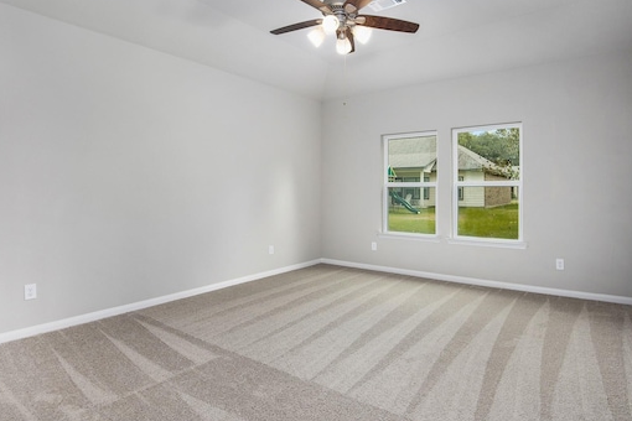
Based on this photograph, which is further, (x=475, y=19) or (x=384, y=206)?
(x=384, y=206)

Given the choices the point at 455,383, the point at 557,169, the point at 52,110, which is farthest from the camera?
the point at 557,169

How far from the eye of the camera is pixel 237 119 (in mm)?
4841

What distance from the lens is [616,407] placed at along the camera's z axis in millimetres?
2005

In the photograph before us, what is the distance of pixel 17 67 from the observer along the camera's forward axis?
3131 millimetres

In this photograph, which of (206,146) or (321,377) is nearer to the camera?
(321,377)

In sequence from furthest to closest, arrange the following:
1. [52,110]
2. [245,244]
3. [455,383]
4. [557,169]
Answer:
1. [245,244]
2. [557,169]
3. [52,110]
4. [455,383]

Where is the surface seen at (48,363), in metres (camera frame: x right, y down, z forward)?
(-1.84, 1.05, 2.79)

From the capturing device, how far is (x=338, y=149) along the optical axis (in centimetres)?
595

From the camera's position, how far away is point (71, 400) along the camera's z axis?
2285 millimetres

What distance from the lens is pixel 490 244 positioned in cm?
458

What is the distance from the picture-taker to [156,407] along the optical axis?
7.13 feet

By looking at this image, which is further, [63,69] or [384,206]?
[384,206]

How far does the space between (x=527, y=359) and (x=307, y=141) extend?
4.26 meters

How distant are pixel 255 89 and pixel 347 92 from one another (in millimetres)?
1460

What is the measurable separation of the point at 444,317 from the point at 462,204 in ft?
6.33

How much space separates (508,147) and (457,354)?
2908mm

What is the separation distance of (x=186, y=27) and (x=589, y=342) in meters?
4.61

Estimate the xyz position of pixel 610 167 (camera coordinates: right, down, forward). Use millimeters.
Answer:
(3157, -457, 3776)

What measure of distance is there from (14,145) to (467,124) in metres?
4.69

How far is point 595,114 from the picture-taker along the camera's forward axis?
3.83 m

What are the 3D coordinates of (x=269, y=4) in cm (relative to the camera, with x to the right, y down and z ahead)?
(-44, -197, 351)

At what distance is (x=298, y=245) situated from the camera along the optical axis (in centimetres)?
581
